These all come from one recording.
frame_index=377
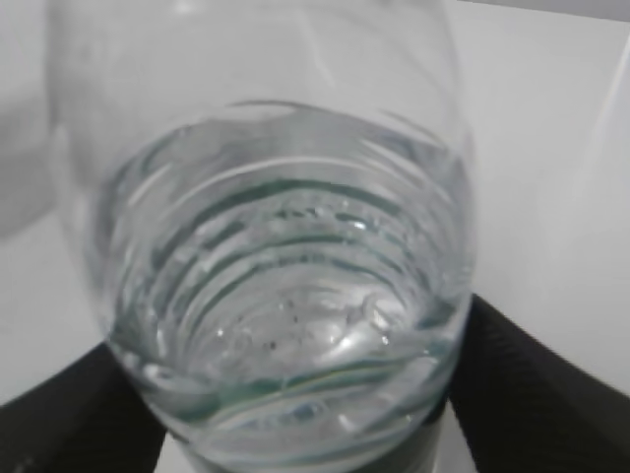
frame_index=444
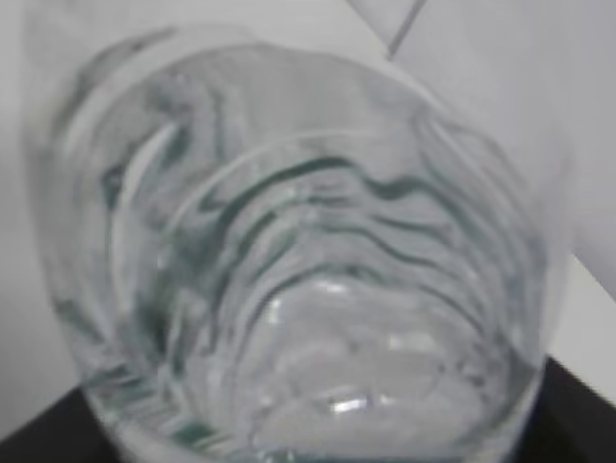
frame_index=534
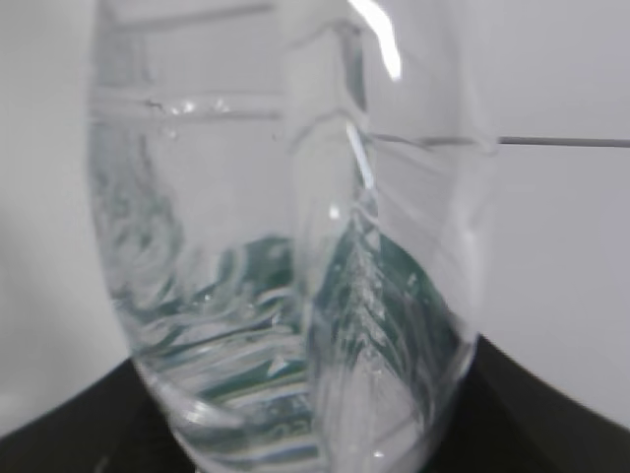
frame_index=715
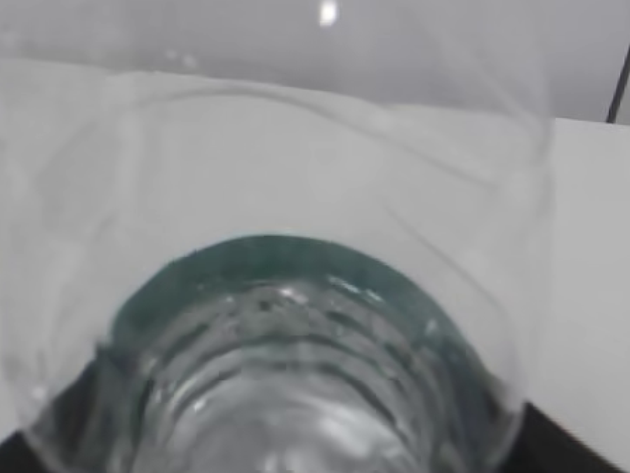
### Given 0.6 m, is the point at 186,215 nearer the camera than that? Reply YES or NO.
YES

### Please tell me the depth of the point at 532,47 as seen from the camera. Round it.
0.32 m

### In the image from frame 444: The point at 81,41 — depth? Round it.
0.33 m

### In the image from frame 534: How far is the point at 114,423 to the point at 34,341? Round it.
0.19 m

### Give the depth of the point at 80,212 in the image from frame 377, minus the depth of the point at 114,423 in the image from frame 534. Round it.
0.18 m

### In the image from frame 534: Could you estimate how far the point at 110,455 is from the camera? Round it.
0.06 m

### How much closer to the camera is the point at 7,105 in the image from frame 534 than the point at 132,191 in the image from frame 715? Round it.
0.07 m

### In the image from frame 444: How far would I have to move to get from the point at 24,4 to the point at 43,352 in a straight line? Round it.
0.21 m

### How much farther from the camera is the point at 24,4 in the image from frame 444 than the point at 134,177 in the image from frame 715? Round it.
0.06 m

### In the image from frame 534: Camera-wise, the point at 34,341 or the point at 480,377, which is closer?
the point at 480,377

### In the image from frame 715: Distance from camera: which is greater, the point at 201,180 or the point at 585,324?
the point at 201,180

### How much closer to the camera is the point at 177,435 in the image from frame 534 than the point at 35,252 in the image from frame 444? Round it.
0.16 m

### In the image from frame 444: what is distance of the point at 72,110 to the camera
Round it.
0.29 m

